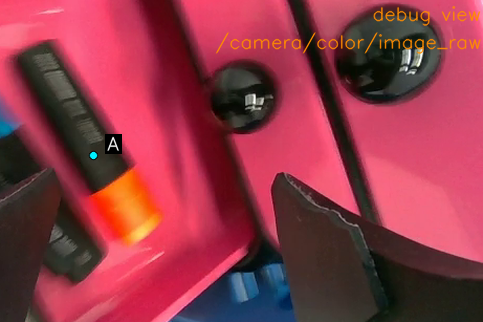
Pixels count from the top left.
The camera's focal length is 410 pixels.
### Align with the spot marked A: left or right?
Left.

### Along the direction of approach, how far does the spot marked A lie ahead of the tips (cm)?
3.2 cm.

